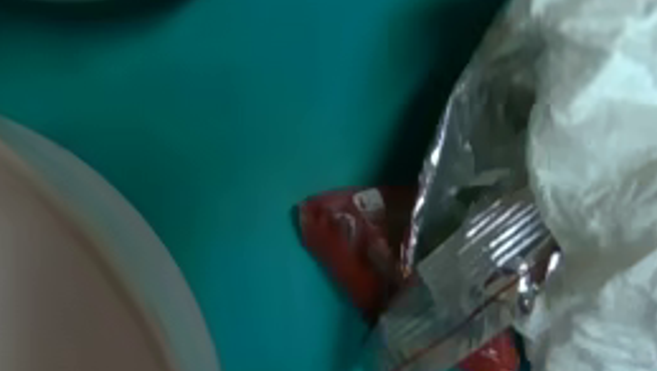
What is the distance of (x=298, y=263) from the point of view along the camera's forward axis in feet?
0.600

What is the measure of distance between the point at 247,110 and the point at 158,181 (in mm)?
25

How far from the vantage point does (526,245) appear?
143 mm

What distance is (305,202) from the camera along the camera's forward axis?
0.592ft

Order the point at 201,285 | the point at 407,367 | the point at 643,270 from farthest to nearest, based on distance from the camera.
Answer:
the point at 201,285 → the point at 407,367 → the point at 643,270

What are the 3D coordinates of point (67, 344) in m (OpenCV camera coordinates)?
(-0.040, 0.024, 0.122)

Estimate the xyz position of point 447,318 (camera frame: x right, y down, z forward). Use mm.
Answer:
(21, 24, 150)

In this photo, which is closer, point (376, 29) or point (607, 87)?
point (607, 87)

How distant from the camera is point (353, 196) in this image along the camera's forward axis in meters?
0.177

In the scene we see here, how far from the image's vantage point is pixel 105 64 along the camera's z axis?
18.0 centimetres

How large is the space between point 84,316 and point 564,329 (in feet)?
0.252

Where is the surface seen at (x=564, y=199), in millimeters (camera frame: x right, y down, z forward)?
(36, 2, 133)

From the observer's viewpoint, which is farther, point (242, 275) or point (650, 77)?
point (242, 275)

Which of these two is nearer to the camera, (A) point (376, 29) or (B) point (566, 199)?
(B) point (566, 199)

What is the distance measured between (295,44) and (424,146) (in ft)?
0.121

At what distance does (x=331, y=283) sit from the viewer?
0.184 metres

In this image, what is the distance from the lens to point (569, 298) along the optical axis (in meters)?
0.135

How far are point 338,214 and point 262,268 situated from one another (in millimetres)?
22

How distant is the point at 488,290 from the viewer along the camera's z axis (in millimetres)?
146

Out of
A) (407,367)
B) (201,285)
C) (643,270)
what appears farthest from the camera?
(201,285)

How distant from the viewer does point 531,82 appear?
0.144 meters

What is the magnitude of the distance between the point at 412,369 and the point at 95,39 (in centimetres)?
9.8
